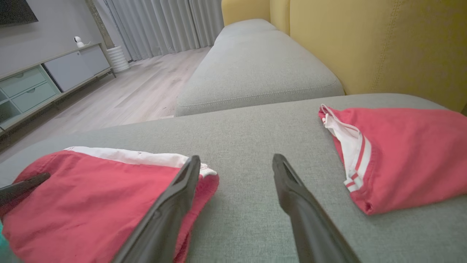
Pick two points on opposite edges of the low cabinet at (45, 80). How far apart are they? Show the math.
True span ~ 37.2 cm
Edge pixels: (36, 63), (56, 99)
Apparent span = sqrt((56 - 36)**2 + (99 - 63)**2) = 41 px
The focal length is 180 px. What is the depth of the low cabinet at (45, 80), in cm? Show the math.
Distance = focal length * true span / apparent span = 180 * 37.2 / 41 = 163.3 cm
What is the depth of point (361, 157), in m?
0.20
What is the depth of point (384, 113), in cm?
25.8
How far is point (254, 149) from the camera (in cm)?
27.1
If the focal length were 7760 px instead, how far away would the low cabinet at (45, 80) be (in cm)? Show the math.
Distance = focal length * true span / apparent span = 7760 * 37.2 / 41 = 7040.8 cm
